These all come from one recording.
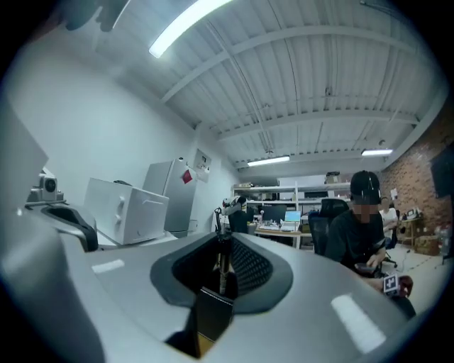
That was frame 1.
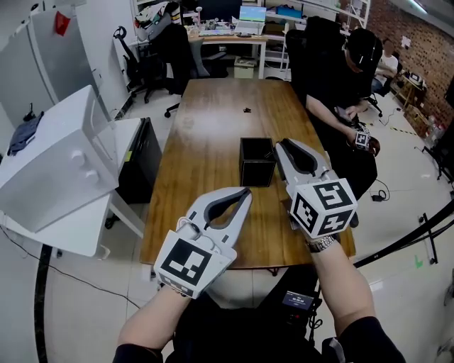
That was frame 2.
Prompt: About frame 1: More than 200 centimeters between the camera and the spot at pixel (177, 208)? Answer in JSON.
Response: {"value": false}

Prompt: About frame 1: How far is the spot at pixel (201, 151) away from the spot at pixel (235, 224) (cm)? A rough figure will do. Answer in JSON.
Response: {"value_cm": 163}

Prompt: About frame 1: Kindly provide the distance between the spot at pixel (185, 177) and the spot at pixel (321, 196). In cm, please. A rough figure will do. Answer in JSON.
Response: {"value_cm": 407}

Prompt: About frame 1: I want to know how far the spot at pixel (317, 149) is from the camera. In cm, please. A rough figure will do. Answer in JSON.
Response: {"value_cm": 256}

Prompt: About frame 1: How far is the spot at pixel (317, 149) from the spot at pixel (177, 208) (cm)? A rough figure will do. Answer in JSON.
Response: {"value_cm": 376}

